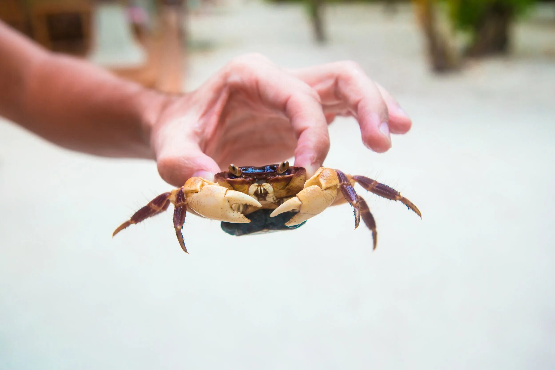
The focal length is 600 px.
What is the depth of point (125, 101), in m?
0.453
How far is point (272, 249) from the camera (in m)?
0.494
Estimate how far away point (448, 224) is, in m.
0.492
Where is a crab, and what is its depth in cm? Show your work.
Position in the image: (267, 198)
Endpoints: (114, 232), (409, 200)
Apparent size = sqrt((409 - 114)^2 + (232 - 200)^2) = 297 px
Physical size: about 16.5 cm
Distance = focal length * physical size / apparent size = 600 * 16.5 / 297 = 33.3 cm
